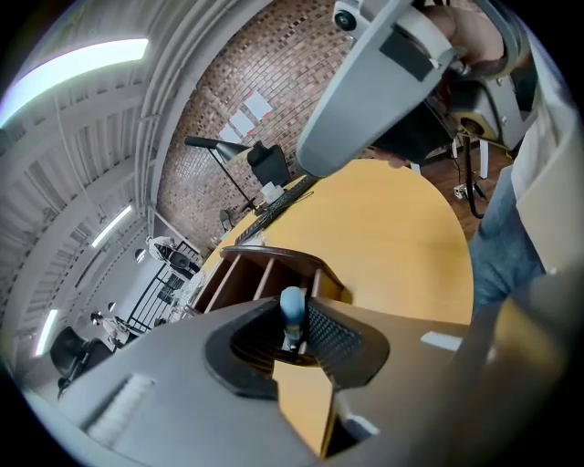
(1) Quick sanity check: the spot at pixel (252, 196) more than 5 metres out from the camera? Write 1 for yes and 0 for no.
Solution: 0
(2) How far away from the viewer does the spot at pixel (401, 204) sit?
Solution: 20.3 centimetres
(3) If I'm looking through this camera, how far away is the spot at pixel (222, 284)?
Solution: 15.2 centimetres
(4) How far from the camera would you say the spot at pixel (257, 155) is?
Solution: 130.0 centimetres
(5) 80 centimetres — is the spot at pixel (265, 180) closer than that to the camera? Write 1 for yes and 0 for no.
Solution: 0
